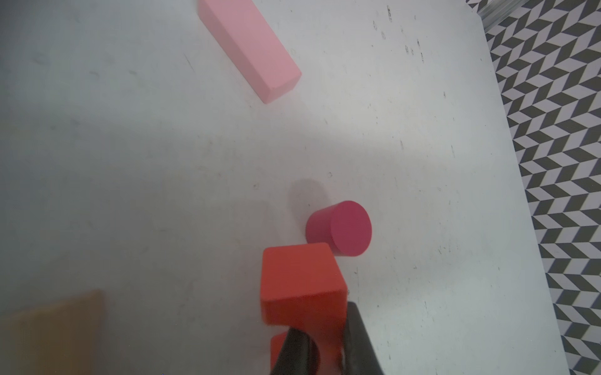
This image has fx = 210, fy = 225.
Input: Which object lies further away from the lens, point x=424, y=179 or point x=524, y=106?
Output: point x=524, y=106
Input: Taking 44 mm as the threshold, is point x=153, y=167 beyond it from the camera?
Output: yes
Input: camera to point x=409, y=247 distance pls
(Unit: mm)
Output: around 181 mm
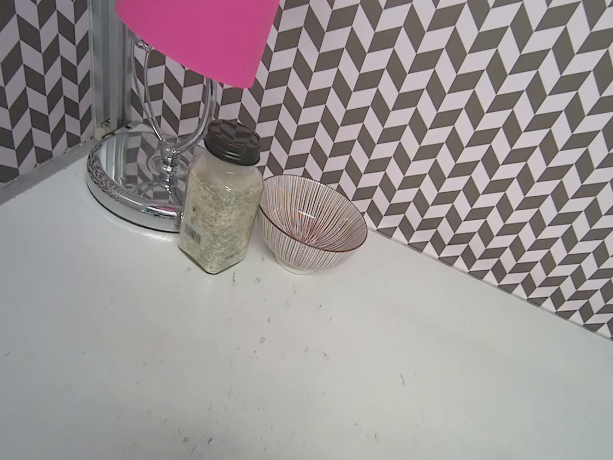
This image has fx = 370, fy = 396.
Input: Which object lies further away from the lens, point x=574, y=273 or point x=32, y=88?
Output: point x=574, y=273
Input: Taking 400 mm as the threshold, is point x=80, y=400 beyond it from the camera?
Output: no
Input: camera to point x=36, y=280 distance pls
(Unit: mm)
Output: around 282 mm
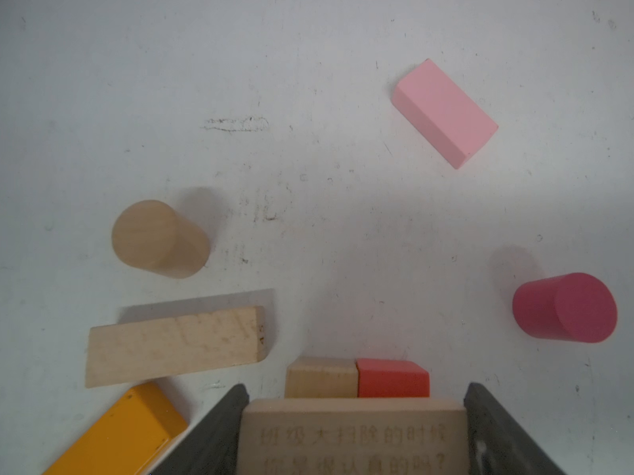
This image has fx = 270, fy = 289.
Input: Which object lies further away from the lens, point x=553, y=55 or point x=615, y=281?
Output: point x=553, y=55
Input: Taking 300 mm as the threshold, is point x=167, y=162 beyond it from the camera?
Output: no
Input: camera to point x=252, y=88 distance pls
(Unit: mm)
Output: around 184 mm
